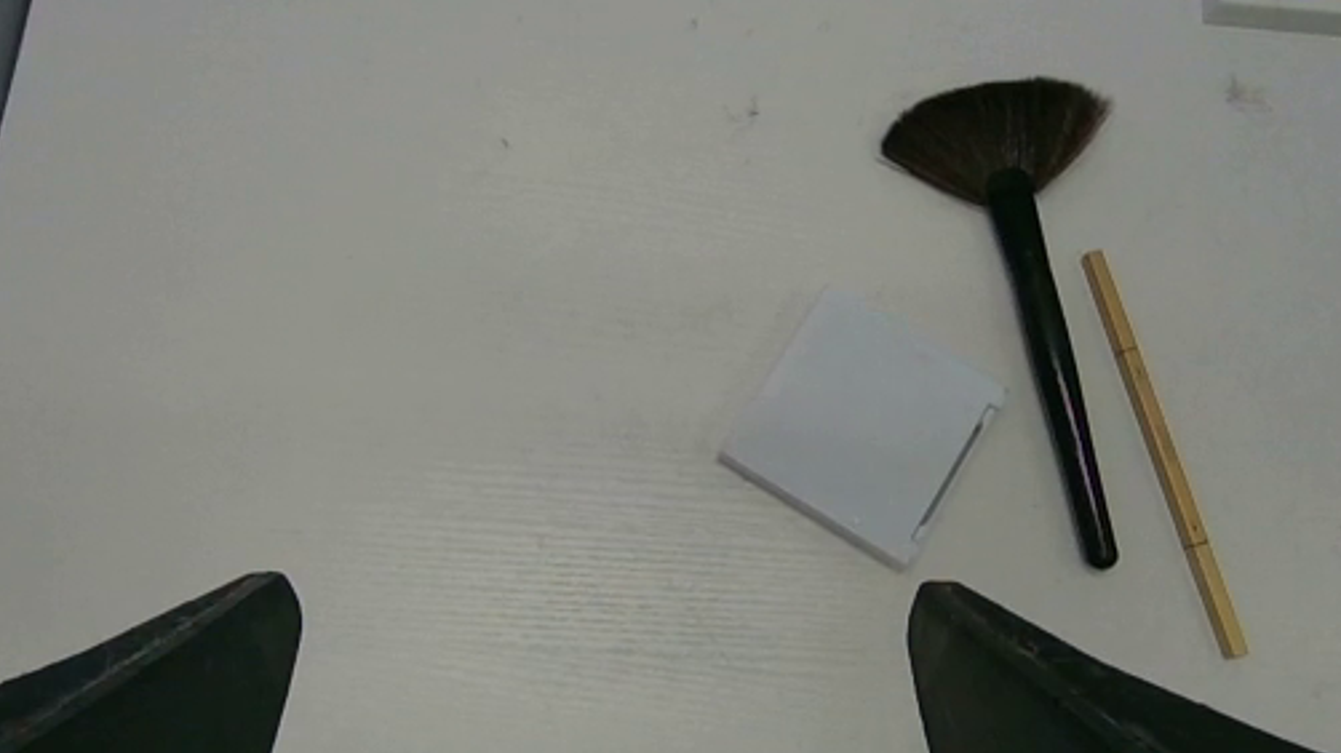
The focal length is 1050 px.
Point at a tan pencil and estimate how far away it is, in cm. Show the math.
Position in the image: (1166, 447)
Opposite edges: (1091, 251), (1236, 655)
Size in the image = √((1236 − 1091)² + (655 − 251)²) = 429 px
True size ≈ 15.1 cm
Depth = focal length × true size ÷ size in the image = 1050 × 15.1 ÷ 429 = 37.0 cm
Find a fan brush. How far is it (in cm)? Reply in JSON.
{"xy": [1040, 329], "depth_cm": 36.9}
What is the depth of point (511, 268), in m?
0.38
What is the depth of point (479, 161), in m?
0.39
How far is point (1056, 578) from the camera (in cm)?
35.9
